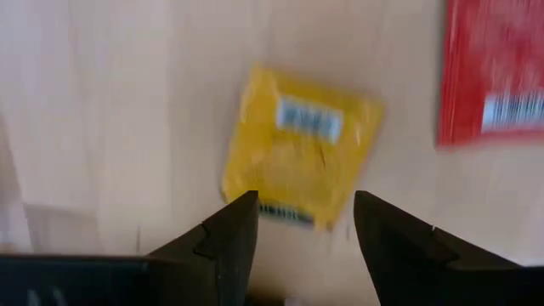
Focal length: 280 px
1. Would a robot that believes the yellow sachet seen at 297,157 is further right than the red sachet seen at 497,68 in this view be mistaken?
yes
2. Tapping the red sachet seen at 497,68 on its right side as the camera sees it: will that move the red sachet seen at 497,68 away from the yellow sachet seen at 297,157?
no
